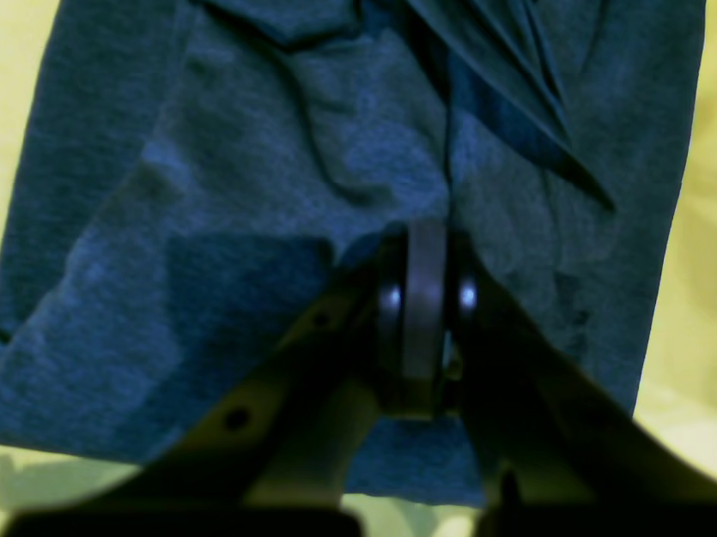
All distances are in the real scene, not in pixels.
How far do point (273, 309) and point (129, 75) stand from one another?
8.2 centimetres

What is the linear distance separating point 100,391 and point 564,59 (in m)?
0.19

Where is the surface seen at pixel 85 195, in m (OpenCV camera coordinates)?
(-0.074, -0.020, 0.138)

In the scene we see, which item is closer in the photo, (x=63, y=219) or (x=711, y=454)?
(x=63, y=219)

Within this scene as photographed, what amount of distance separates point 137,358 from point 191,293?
0.02m

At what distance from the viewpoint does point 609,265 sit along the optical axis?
0.19 meters

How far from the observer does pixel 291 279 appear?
0.402ft

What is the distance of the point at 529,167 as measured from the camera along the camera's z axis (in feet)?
0.54

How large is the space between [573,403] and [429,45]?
122 millimetres

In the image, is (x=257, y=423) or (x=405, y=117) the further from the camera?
(x=405, y=117)

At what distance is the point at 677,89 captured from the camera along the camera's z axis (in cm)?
19.5

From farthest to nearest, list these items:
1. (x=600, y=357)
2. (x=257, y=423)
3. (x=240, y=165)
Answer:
(x=600, y=357) > (x=240, y=165) > (x=257, y=423)

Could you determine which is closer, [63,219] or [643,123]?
[63,219]

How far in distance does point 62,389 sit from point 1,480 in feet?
0.12

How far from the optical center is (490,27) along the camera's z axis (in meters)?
0.14

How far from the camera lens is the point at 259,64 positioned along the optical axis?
143mm

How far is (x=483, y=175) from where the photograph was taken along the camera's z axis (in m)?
0.15

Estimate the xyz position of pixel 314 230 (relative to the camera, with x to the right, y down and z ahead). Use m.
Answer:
(-0.011, -0.010, 0.124)

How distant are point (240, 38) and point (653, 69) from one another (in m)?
0.17

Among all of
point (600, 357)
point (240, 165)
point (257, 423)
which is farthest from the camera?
point (600, 357)

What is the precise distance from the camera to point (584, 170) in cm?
17.0

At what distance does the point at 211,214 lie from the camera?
4.75 inches

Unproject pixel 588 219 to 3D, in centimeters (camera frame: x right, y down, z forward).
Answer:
(9.3, -2.0, 18.0)
